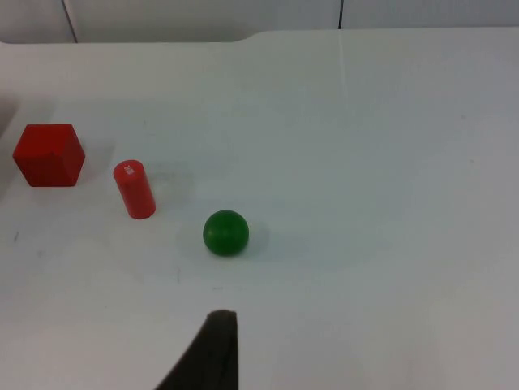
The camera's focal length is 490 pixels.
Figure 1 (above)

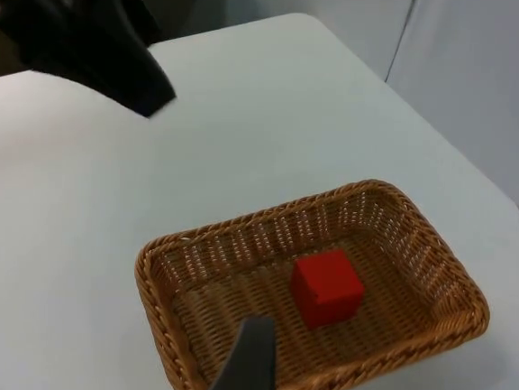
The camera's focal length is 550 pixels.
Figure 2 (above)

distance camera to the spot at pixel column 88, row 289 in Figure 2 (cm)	54.1
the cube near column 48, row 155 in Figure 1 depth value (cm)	50.8
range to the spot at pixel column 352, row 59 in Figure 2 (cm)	86.4
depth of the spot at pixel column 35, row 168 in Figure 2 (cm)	63.4
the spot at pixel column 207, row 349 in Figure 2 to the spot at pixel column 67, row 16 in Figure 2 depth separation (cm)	24.9
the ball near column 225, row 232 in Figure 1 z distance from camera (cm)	45.5
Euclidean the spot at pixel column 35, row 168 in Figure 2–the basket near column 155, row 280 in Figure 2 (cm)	24.3
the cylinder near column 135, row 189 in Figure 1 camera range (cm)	47.7
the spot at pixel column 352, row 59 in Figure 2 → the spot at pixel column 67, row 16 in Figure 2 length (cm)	66.8
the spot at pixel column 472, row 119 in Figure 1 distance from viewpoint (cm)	59.7
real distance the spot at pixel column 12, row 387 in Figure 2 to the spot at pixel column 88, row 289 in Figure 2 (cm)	11.0
